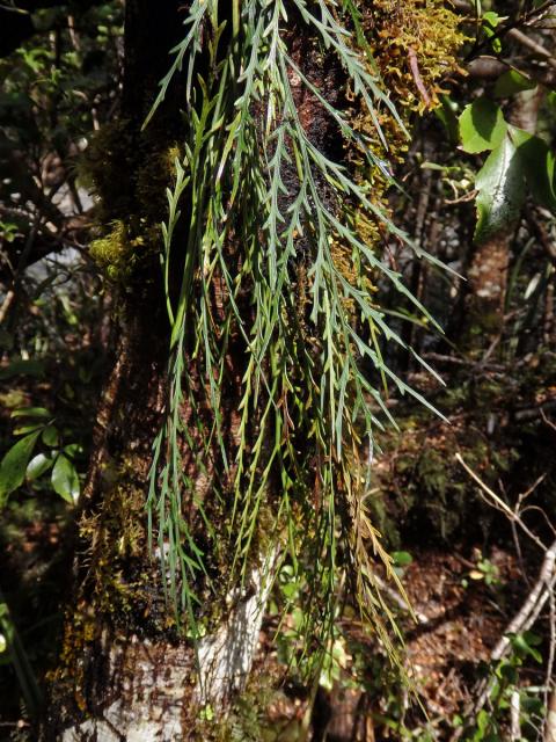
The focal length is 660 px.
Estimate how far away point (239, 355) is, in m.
0.476
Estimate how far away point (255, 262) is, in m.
0.406
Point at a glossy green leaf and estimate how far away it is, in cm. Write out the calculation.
Pixel: (499, 191)
Endpoints: (483, 241), (509, 137)
Size in pixels = sqrt((509 - 483)^2 + (241 - 137)^2) = 107 px
True size ≈ 8.0 cm
Distance = focal length * true size / size in pixels = 660 * 8.0 / 107 = 49.3 cm
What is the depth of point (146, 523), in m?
0.499
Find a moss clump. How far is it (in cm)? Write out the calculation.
Pixel: (115, 253)
Endpoints: (115, 281), (116, 220)
Size in pixels = sqrt((116 - 115)^2 + (281 - 220)^2) = 61 px
True size ≈ 4.3 cm
Distance = focal length * true size / size in pixels = 660 * 4.3 / 61 = 46.5 cm
